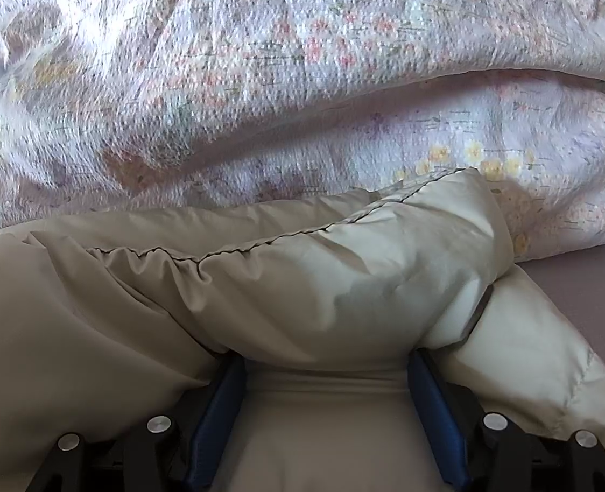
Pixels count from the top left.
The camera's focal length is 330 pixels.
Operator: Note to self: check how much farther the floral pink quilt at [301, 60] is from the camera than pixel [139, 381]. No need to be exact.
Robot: 6 cm
